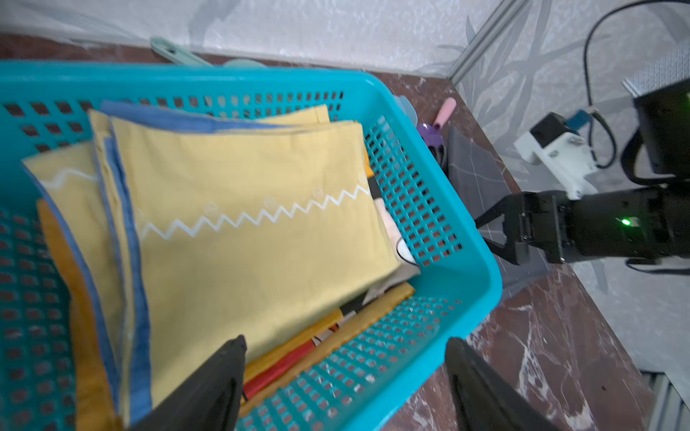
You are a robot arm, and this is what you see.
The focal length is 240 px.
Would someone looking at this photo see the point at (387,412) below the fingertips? Yes.
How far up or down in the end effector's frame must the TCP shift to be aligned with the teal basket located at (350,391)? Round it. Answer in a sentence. In the end effector's frame, the vertical correction needed to align with the teal basket located at (350,391) is 8 cm down.
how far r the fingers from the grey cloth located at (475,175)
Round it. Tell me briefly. approx 44 cm
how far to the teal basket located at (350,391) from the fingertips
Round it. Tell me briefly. About 8 cm from the teal basket located at (350,391).
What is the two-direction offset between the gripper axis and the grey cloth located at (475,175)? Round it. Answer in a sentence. To line the gripper up with the grey cloth located at (475,175) in its own frame, it should move 24 cm right and 5 cm down.
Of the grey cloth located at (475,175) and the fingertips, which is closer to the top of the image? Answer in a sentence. The grey cloth located at (475,175) is nearer the top of the image than the fingertips.
